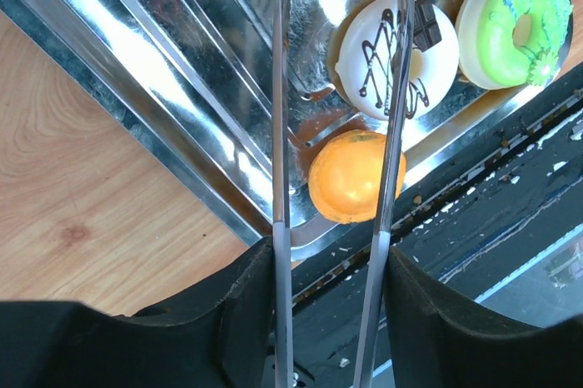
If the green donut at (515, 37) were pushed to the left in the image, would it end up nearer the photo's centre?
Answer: Yes.
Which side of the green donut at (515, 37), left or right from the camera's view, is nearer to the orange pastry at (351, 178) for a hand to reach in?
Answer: Left.
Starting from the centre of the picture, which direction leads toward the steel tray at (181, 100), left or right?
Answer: Left.
